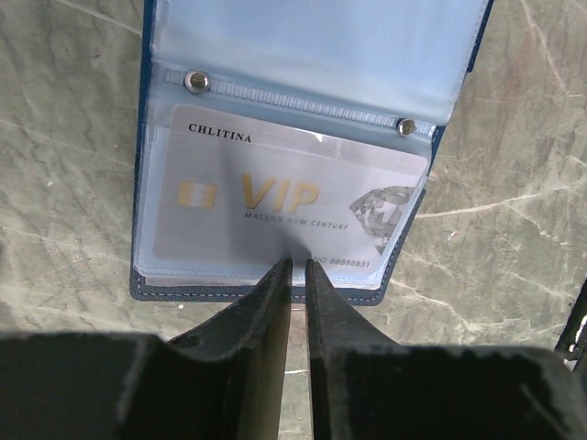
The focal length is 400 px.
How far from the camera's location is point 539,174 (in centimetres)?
16.7

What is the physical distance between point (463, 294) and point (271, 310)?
5.05 inches

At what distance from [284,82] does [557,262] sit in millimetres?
167

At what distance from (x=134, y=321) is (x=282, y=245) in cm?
6.8

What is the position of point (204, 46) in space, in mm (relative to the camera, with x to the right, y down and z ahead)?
(-24, -47, 109)

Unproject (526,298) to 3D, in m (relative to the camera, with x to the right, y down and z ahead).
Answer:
(0.121, 0.041, 0.199)

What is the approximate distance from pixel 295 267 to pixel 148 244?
2.09 inches

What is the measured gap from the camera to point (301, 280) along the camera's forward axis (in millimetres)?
155

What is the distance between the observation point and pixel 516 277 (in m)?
0.191

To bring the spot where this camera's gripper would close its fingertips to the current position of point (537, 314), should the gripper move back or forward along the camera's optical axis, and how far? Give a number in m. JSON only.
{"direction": "forward", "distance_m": 0.057}

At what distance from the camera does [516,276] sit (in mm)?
190

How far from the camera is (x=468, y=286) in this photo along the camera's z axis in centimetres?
18.6

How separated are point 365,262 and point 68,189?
4.27 inches

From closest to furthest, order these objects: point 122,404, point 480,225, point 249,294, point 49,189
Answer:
point 122,404
point 249,294
point 49,189
point 480,225

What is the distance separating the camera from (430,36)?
0.399ft

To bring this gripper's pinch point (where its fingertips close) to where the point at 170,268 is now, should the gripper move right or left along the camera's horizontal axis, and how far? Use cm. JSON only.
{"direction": "left", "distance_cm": 4.4}

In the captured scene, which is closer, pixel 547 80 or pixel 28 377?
pixel 28 377

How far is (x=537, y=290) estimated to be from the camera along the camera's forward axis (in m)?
0.198

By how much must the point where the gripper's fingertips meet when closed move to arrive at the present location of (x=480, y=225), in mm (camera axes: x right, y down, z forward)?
(82, -16, 22)

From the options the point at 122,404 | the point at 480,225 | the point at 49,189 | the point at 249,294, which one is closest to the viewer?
the point at 122,404

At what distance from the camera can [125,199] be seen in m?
0.137

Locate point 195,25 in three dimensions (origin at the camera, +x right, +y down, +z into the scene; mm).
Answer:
(-26, -51, 106)

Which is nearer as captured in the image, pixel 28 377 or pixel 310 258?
pixel 28 377

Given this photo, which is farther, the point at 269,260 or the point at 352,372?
the point at 269,260

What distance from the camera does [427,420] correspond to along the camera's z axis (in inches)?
1.17

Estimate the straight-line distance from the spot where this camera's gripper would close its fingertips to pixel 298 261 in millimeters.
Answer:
3

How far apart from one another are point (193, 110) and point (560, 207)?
16.8 centimetres
